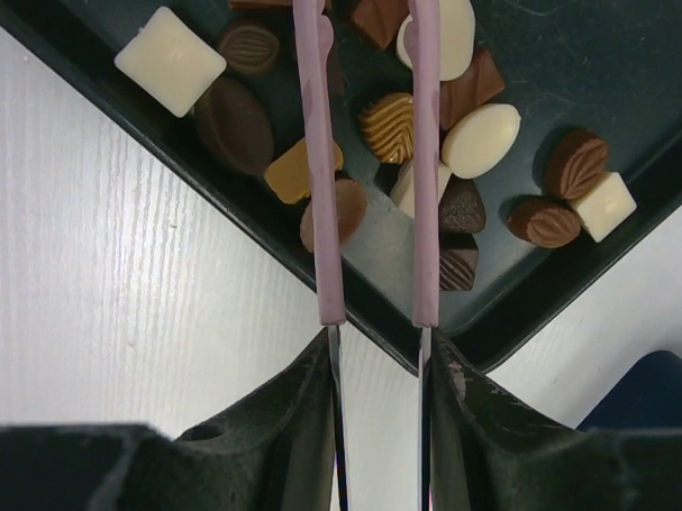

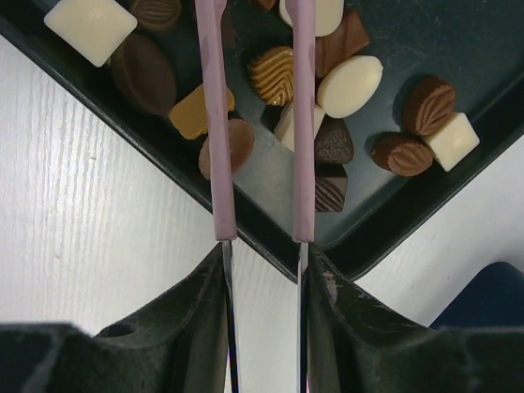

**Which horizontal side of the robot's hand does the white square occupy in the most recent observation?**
left

